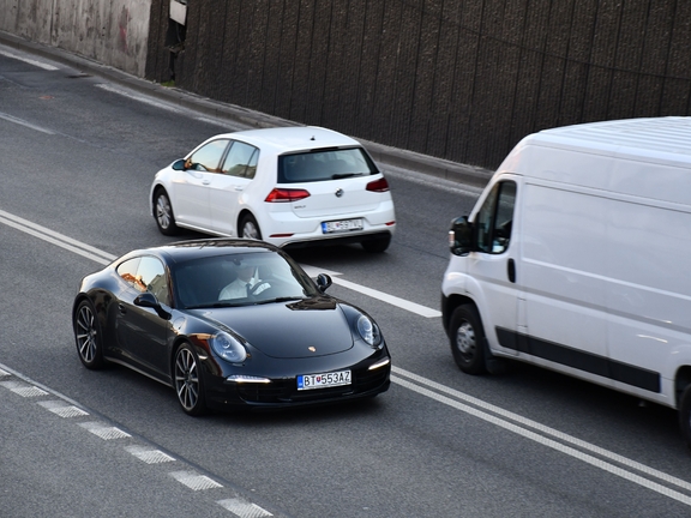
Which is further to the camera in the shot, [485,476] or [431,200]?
[431,200]

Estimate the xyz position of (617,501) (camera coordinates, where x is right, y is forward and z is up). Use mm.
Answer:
(1791, 16603, -1602)

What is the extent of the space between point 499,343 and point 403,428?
2547 millimetres

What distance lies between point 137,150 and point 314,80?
5.37 metres

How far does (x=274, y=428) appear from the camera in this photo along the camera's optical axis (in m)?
19.8

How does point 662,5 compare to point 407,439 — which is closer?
point 407,439

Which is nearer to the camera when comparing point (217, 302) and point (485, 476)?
point (485, 476)

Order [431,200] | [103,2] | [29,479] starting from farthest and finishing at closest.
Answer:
1. [103,2]
2. [431,200]
3. [29,479]

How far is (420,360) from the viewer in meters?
24.0

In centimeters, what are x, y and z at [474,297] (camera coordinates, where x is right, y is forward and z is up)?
(116, 2267, -35)

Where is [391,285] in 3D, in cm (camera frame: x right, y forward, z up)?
(55, 2989, -32)

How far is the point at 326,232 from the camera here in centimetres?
3124

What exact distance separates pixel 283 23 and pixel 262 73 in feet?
6.53

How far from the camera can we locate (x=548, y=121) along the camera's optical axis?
4149cm

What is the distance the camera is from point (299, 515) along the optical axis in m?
16.0

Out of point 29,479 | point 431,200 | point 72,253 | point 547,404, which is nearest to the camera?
point 29,479

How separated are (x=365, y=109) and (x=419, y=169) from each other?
13.4 feet

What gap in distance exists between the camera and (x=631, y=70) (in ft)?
127

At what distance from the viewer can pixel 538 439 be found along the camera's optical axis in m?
19.3

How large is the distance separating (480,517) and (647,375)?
3.45 meters

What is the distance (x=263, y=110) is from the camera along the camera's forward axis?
54.4 meters

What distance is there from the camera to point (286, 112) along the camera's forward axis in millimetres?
52974

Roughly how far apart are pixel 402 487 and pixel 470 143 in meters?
27.5
